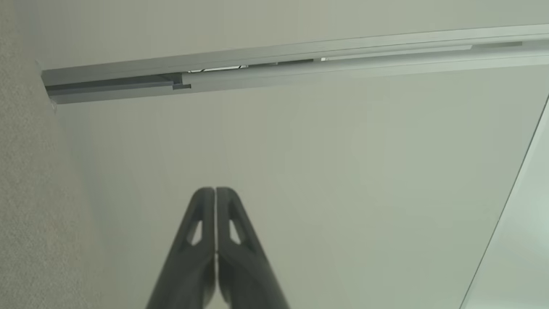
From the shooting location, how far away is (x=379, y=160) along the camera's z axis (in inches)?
32.78

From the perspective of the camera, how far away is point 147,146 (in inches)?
27.40

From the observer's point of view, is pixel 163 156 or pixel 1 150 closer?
pixel 1 150

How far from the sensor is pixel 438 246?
102.3cm

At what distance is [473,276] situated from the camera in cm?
112.7

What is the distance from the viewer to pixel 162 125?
0.682 metres

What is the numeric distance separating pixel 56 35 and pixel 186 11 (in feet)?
0.720

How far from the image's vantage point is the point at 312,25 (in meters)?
0.638

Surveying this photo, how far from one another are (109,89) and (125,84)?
3.1cm

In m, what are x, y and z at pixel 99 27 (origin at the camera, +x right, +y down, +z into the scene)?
(-0.287, -0.210, 0.559)

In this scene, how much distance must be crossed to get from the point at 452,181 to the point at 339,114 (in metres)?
0.362

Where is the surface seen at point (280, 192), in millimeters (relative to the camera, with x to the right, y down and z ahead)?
(11, 86, 824)

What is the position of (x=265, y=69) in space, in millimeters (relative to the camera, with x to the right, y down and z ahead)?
(-19, -158, 673)

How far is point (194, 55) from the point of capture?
2.040ft

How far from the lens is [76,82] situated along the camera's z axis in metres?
0.601

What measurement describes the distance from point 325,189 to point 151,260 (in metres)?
0.459

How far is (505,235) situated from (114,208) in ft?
3.364

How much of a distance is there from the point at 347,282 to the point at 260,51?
714 millimetres

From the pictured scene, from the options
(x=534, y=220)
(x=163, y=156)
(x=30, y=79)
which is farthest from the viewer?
(x=534, y=220)

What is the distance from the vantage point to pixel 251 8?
1.969ft

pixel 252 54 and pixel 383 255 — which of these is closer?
pixel 252 54

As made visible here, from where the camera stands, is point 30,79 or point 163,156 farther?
point 163,156

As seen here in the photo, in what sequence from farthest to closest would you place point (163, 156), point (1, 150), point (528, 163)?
1. point (528, 163)
2. point (163, 156)
3. point (1, 150)
